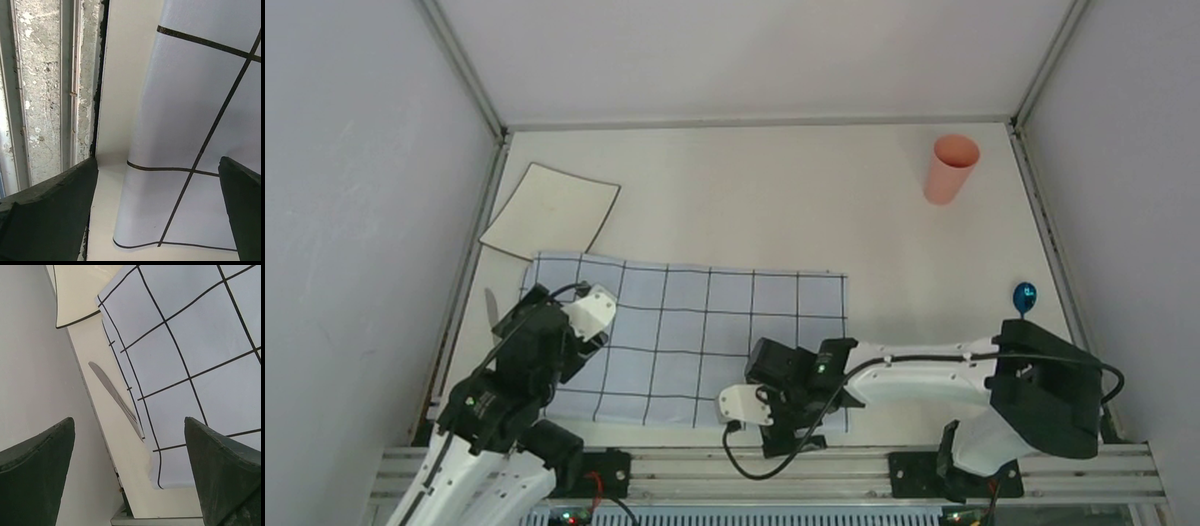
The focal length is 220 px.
- Would moving the gripper 0.008 m in its pointing direction leave it still before the grey rail at pixel (66, 85)? Write 1 for yes and 0 for no.
- 1
- For alignment with the gridded cloth at pixel (233, 113), what lateral step should the arm take, in m?
- 0.047 m to the right
- How far do the fingertips need to slide left or right to match up with the grey rail at pixel (66, 85), in m?
- 0.050 m to the left
- How far must the end effector move forward until its tips are level with the gridded cloth at pixel (233, 113), in m?
- 0.016 m
